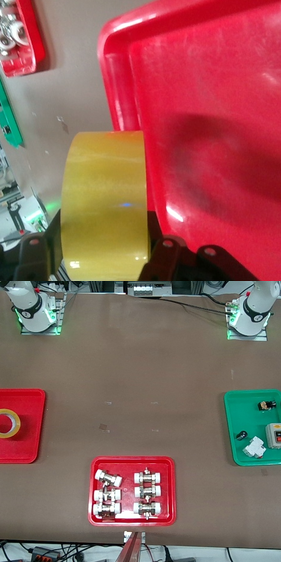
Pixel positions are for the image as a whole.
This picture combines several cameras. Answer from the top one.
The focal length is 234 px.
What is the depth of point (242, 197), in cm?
21.9
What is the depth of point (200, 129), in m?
0.231
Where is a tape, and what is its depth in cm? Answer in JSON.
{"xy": [105, 197], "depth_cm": 13.0}
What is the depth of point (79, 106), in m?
0.435
